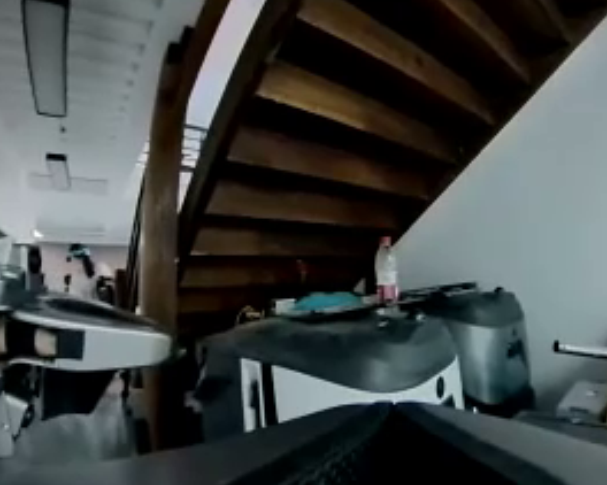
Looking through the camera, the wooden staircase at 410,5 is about 100 centimetres away.
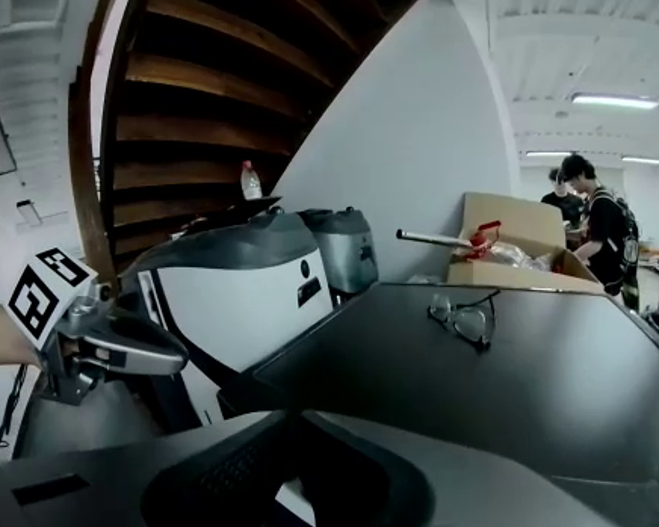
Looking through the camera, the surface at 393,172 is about 145 centimetres away.
